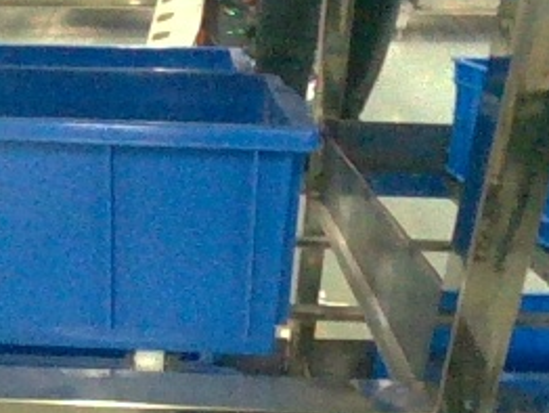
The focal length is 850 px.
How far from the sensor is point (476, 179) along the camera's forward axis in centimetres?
51.4

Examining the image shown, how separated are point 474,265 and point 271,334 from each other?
164 mm

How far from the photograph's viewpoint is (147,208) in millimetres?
579

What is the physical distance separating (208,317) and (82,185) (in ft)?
0.432

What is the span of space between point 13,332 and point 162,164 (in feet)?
0.558

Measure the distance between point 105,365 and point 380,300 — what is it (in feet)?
0.984

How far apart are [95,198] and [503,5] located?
0.280 metres

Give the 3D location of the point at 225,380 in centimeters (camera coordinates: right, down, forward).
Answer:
(-3.5, 12.4, 59.8)

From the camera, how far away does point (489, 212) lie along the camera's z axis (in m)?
0.505

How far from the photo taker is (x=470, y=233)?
1.713 feet

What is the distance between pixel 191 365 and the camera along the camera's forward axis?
0.632 metres

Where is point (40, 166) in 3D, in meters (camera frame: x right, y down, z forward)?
(-0.158, -0.027, 0.563)

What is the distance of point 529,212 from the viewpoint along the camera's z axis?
1.667 feet

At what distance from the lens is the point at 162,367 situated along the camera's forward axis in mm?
613

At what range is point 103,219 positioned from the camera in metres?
0.576

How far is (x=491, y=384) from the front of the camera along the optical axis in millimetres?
566

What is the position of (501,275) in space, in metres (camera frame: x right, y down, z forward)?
(0.135, 0.043, 0.526)
